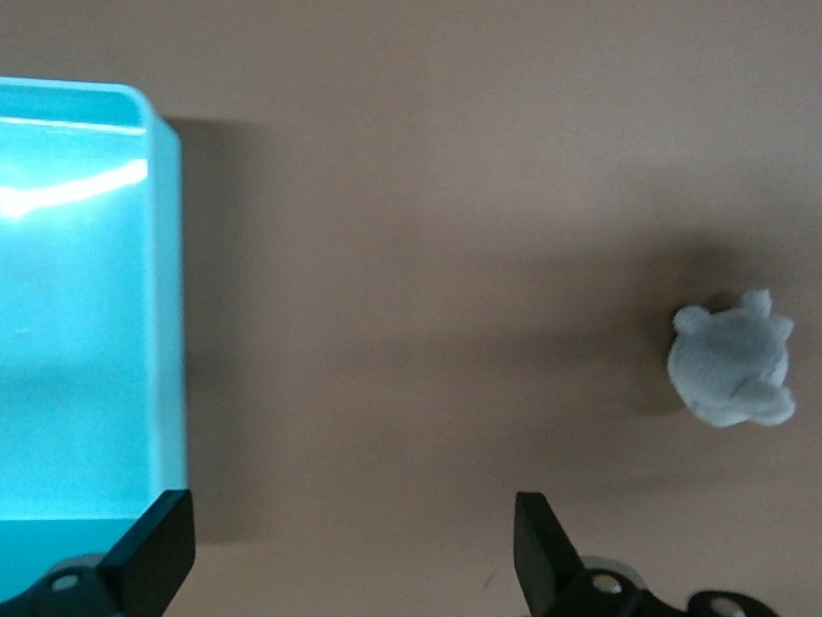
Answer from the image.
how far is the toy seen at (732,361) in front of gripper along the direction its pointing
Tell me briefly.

The toy seen at (732,361) is 9.3 inches ahead.

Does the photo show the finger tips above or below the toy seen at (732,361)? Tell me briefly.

In the photo, the finger tips are below the toy seen at (732,361).

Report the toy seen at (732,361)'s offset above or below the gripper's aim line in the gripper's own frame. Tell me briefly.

Go 0.3 inches up.

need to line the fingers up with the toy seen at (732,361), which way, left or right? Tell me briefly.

Right, I think.

